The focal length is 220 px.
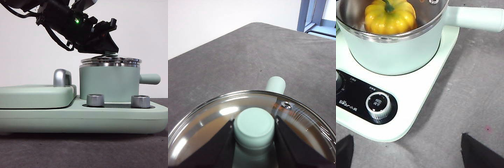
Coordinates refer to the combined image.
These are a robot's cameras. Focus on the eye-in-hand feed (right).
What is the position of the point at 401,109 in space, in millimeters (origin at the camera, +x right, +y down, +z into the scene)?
(-26, 36, 310)

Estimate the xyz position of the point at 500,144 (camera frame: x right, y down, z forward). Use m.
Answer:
(0.124, 0.093, 0.346)

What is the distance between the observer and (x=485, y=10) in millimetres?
311

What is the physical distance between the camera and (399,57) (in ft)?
0.96

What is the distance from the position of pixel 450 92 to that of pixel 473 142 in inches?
10.99

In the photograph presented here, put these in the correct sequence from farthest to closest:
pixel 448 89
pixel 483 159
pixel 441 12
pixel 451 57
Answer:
pixel 451 57 → pixel 448 89 → pixel 441 12 → pixel 483 159

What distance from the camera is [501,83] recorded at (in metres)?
0.40

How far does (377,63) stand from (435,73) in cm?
9.1

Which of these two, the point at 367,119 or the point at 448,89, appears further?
the point at 448,89

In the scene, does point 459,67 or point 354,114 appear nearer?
point 354,114

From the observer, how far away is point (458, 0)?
0.49 metres

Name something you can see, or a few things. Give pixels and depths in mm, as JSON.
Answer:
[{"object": "steamer", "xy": [393, 50], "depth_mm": 277}, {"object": "pumpkin", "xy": [389, 15], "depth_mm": 322}]

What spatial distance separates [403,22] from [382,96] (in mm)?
114

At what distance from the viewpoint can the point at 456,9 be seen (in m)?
0.31

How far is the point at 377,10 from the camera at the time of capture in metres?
0.33

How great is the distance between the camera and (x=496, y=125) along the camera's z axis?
1.181 feet

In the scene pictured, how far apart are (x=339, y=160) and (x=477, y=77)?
1.107ft

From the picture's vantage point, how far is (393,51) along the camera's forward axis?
0.28 meters
